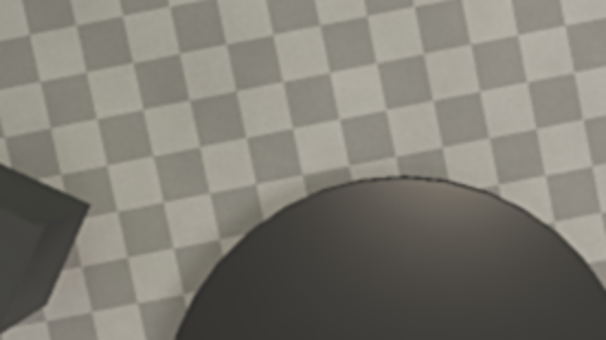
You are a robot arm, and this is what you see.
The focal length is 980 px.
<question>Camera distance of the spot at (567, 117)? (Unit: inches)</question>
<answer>Approx. 7.9 in.</answer>
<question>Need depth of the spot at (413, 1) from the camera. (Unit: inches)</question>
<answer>Approx. 8.0 in.</answer>
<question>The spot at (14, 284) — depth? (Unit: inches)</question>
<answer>Approx. 7.8 in.</answer>
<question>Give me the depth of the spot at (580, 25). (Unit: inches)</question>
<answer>Approx. 7.8 in.</answer>
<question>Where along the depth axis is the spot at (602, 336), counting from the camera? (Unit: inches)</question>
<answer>Approx. 8.0 in.</answer>
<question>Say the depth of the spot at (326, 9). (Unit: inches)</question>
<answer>Approx. 8.1 in.</answer>
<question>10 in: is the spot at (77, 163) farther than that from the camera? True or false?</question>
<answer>False.</answer>
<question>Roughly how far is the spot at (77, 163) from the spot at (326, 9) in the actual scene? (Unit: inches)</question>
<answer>Approx. 2.5 in.</answer>
